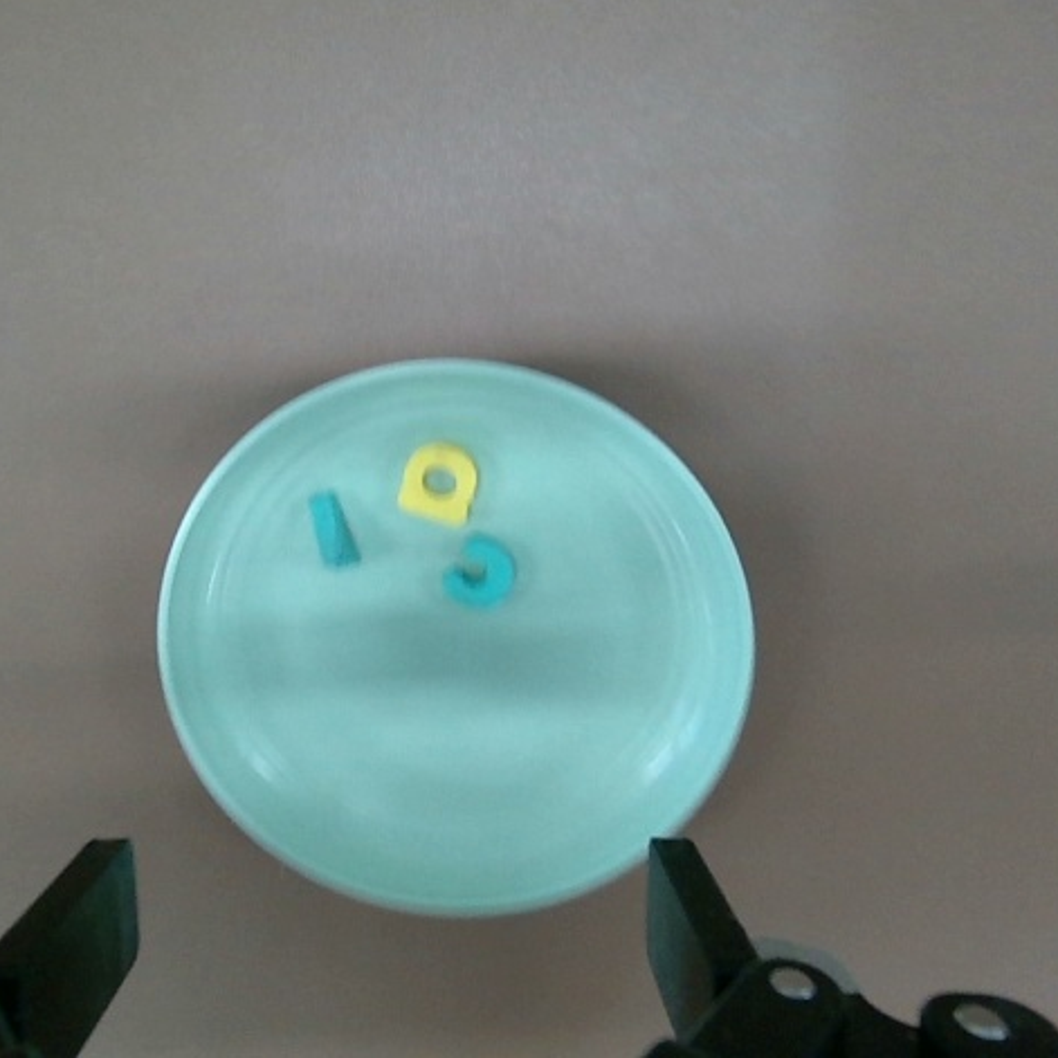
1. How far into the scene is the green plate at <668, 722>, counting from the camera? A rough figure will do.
31 cm.
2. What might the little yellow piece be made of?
It looks like it is made of foam or a similar soft material.
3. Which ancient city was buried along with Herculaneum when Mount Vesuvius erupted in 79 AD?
Pompeii
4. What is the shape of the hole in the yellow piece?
The hole in the yellow piece is roundish.
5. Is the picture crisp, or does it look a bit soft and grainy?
It looks a bit soft and grainy rather than crisp.
